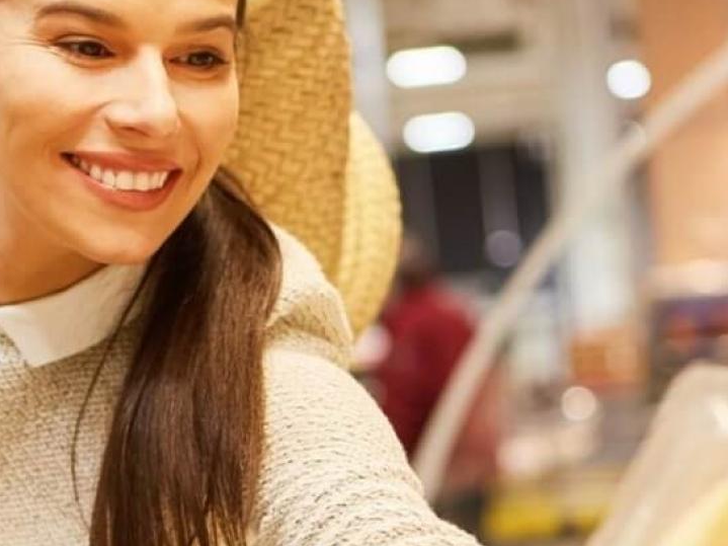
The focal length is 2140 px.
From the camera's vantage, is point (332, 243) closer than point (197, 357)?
No

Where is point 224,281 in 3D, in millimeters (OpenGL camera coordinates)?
(-96, -6, -1470)

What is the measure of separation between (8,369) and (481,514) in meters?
6.21

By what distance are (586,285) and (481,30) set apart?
7.69 feet

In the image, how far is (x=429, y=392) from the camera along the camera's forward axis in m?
7.03

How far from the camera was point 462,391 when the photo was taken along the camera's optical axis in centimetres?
537

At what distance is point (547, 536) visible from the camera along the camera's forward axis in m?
8.74

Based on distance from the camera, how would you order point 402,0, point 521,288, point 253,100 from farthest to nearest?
point 402,0, point 521,288, point 253,100

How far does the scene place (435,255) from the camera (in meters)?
17.3

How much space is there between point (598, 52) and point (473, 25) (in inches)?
62.9

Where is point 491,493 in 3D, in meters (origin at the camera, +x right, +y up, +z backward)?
(0.46, -0.79, -7.71)

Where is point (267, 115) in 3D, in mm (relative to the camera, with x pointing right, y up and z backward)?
(-84, 138, -1879)

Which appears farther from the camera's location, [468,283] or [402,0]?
[468,283]

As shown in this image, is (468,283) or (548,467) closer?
(548,467)

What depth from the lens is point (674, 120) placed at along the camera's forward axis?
16.6ft

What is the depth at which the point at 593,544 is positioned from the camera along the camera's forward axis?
2407 mm

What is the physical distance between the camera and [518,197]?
18032 millimetres

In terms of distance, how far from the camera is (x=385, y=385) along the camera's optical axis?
706cm

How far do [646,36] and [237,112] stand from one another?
994 cm

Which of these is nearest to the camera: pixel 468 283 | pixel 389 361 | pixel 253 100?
pixel 253 100

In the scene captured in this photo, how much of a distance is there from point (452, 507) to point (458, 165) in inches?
416

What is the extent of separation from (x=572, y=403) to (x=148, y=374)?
9.88 m

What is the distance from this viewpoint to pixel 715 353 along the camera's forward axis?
8208 millimetres
